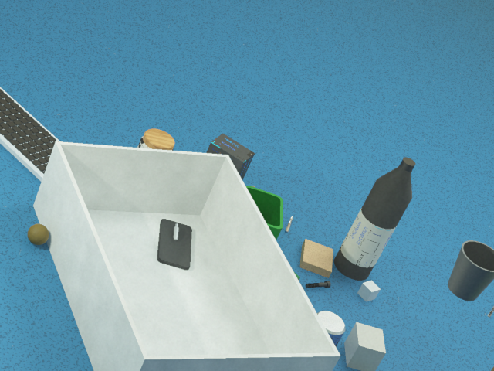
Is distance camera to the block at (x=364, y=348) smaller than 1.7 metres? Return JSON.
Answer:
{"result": false}
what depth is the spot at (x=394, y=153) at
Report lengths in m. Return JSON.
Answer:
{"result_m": 3.32}
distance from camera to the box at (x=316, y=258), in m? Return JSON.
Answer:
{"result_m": 2.76}
